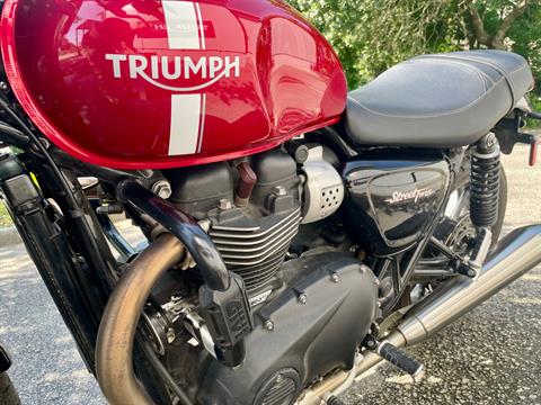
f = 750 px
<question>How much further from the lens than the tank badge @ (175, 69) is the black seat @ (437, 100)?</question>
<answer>How much farther the black seat @ (437, 100) is than the tank badge @ (175, 69) from the camera: 0.44 m.</answer>
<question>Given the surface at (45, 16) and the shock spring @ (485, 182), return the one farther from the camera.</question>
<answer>In terms of distance to the camera, between the surface at (45, 16) and the shock spring @ (485, 182) the larger belongs to the shock spring @ (485, 182).</answer>
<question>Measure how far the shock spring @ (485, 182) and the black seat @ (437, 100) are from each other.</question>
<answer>The distance separating the shock spring @ (485, 182) and the black seat @ (437, 100) is roughly 0.28 m.</answer>
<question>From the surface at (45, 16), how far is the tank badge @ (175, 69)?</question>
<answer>Measured point to point, the surface at (45, 16) and the tank badge @ (175, 69) are 0.19 m apart.</answer>
